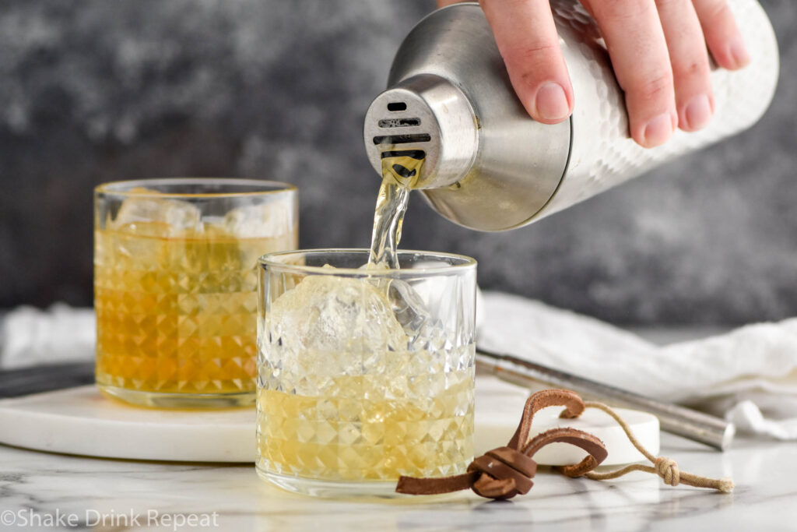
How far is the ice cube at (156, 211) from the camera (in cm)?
85.3
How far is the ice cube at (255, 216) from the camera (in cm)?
86.4
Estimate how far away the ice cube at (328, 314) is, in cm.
74.2
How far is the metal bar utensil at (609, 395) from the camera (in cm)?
87.2
